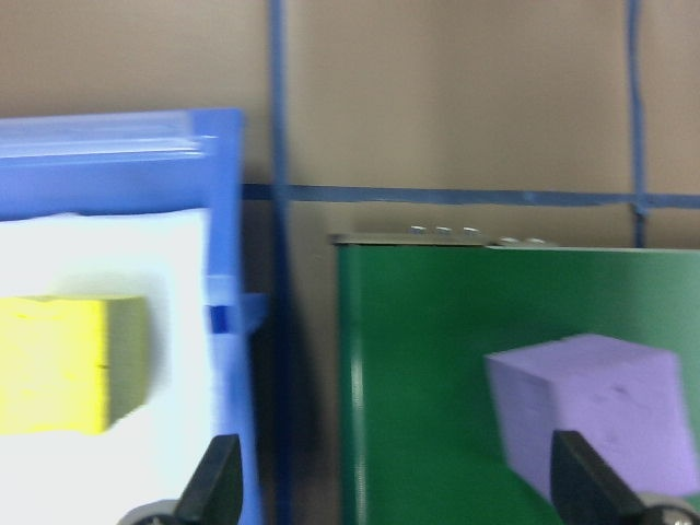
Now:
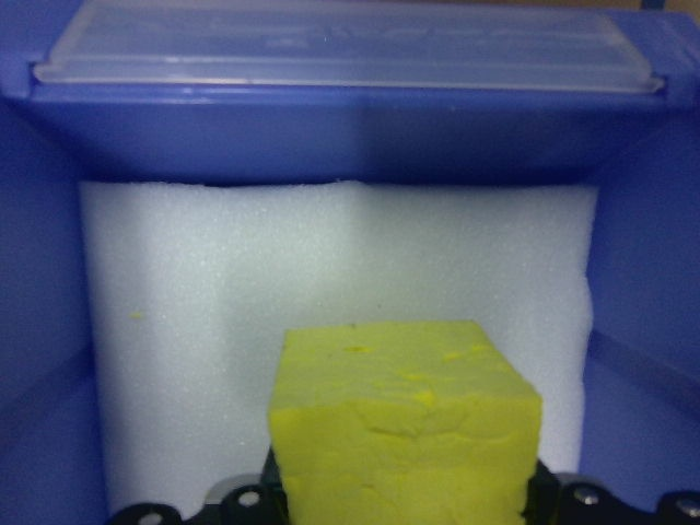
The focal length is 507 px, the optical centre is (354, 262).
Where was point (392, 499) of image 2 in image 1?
out of view
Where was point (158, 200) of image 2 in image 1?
out of view
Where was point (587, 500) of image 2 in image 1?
on the gripper
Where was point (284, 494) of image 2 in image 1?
on the gripper
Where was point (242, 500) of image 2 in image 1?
on the gripper
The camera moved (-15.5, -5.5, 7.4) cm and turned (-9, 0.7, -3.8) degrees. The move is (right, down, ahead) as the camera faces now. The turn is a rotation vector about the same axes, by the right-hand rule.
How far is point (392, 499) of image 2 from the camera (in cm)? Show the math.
Match in image 1: out of view, so can't triangulate
Depth by eye ≈ 11.4 cm
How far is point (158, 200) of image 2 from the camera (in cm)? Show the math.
Match in image 1: out of view, so can't triangulate
Depth by eye ≈ 17.3 cm
